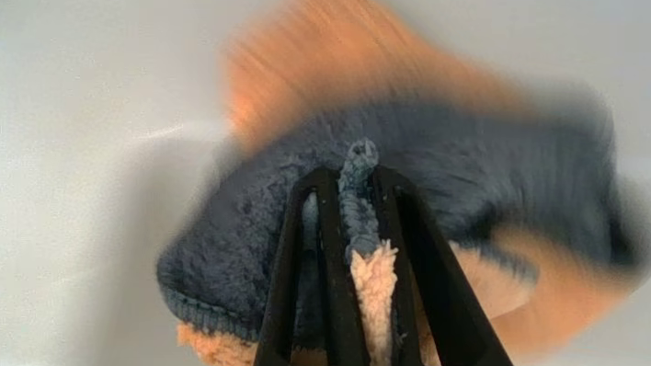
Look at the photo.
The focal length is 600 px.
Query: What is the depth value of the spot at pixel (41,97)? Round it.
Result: The camera is 12 in from the spot at pixel (41,97).
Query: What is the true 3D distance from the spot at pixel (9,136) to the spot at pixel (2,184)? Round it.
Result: I'd say 1 in.
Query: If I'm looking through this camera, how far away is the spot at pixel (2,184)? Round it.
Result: The camera is 11 in from the spot at pixel (2,184).
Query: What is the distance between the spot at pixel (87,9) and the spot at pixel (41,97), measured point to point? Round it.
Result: Estimated: 2 in.
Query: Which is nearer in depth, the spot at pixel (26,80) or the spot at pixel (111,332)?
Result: That's the spot at pixel (111,332).
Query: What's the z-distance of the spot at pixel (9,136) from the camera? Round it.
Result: 12 in from the camera.
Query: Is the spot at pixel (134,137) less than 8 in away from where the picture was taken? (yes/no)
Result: No
